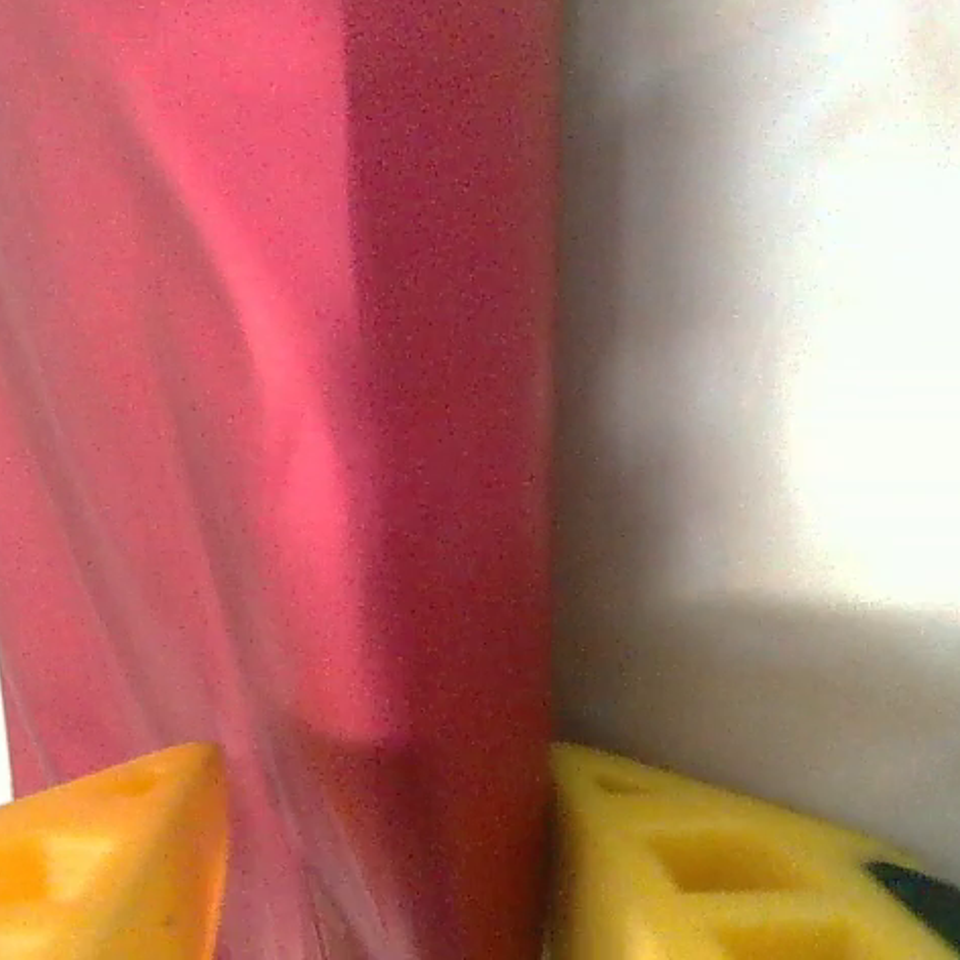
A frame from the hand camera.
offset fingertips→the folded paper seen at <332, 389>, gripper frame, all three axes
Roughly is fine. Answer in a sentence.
Measured from the fingertips in the gripper frame, the folded paper seen at <332, 389> lies 0cm left, 5cm up and 0cm forward.
